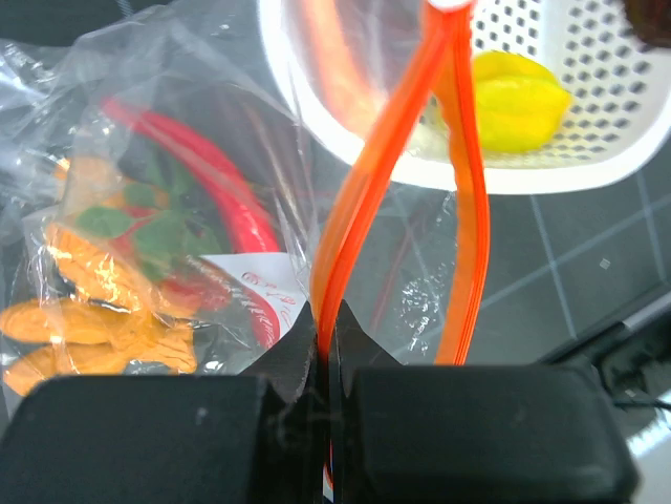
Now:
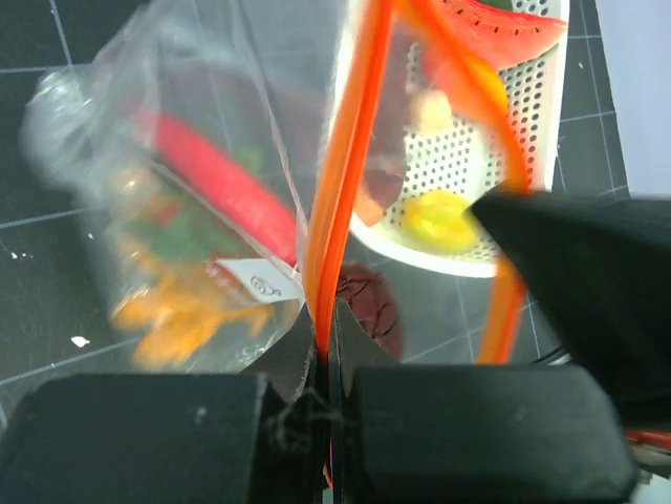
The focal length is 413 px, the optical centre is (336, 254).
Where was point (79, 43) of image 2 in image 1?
out of view
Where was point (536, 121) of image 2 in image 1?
out of view
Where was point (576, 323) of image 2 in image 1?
moved
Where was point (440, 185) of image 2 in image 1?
[494, 47]
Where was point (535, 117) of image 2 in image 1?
out of view
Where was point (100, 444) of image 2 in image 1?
on the gripper
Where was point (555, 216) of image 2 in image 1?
moved
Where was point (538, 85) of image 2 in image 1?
out of view
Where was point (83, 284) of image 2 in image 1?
out of view
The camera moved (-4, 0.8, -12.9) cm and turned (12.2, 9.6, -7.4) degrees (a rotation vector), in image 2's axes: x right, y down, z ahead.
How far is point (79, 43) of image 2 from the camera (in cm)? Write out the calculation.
Same point in image 1: out of view, so can't triangulate
Estimated depth ≈ 31.3 cm
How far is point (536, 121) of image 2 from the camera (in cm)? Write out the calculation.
Same point in image 1: out of view, so can't triangulate
Estimated depth ≈ 42.2 cm
